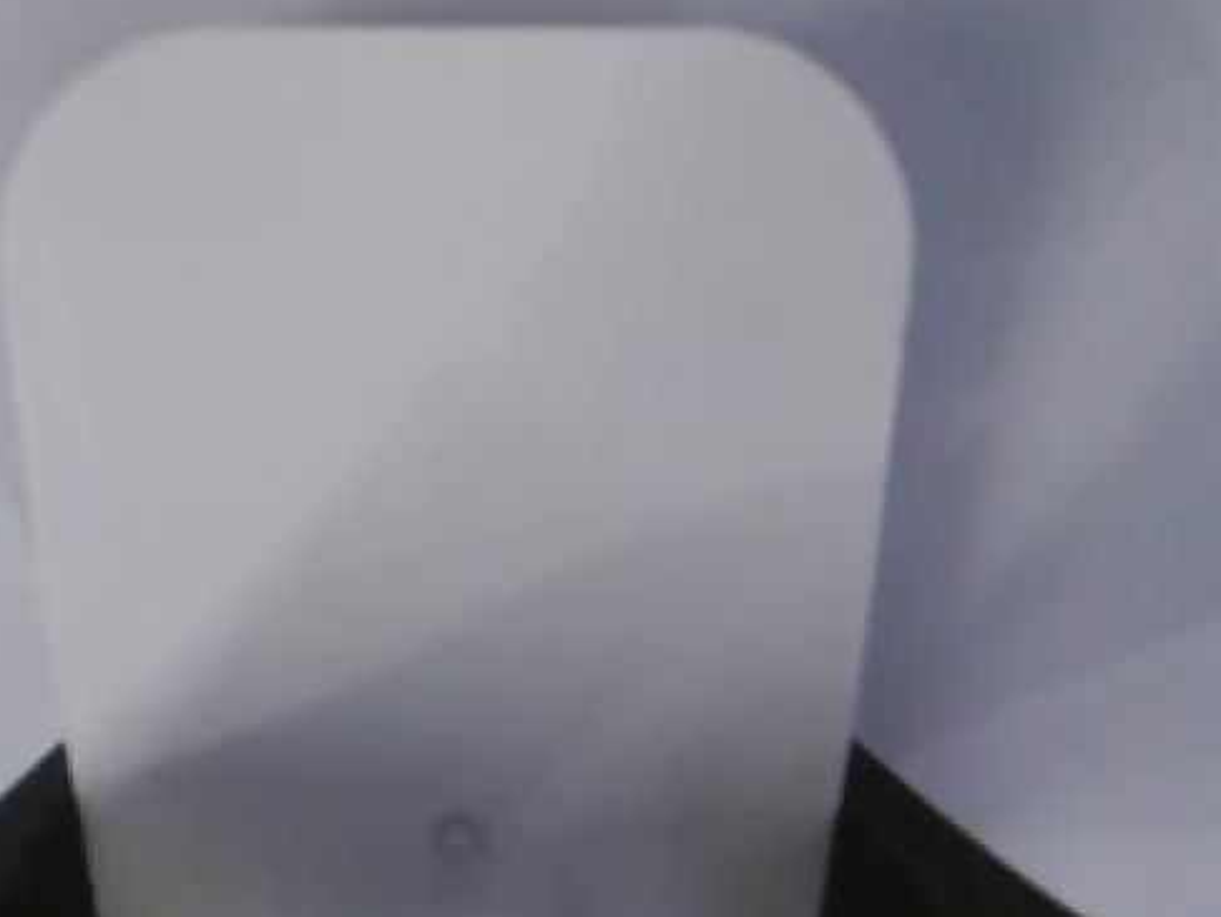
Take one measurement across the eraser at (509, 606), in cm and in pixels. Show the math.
True span ≈ 6.1 cm
Endpoints: (46, 606), (868, 606)
Span in pixels = 868 − 46 = 822 px
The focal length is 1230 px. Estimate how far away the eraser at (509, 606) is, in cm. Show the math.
Depth = focal length × true span / span in pixels = 1230 × 6.1 / 822 = 9.1 cm
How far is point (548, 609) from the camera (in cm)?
9.2
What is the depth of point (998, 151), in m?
0.10
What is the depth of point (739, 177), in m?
0.08
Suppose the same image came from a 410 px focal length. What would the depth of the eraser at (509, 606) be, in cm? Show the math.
Depth = focal length × true span / span in pixels = 410 × 6.1 / 822 = 3.0 cm
